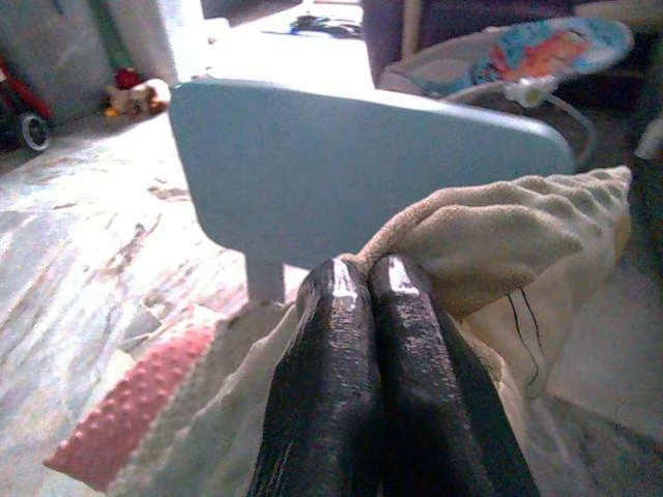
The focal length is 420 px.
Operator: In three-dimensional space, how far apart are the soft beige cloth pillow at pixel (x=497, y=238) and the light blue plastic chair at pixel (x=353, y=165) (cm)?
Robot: 24.1 cm.
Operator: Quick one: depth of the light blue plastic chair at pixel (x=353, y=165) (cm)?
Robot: 34.8 cm.
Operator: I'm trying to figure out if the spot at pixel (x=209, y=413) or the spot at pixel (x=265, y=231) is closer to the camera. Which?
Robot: The spot at pixel (x=209, y=413).
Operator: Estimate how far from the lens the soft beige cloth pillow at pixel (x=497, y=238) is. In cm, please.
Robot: 11.7 cm.
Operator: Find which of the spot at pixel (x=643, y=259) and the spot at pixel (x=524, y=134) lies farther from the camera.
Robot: The spot at pixel (x=643, y=259).
